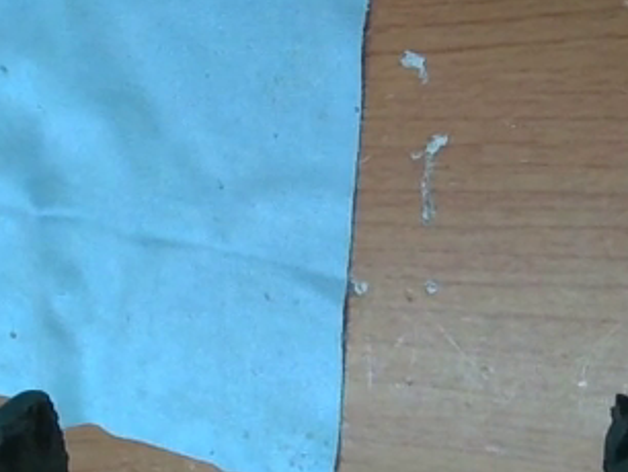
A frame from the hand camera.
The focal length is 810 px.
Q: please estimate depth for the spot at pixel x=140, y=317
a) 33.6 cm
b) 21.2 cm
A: b
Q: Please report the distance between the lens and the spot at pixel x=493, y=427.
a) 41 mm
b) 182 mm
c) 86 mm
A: b
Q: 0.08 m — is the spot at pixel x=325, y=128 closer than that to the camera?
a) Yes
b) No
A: b
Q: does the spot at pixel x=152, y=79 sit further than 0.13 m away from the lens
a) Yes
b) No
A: a
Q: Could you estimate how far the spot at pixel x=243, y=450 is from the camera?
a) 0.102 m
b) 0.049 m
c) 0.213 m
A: c
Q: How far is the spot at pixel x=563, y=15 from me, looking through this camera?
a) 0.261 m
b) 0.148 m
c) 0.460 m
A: b
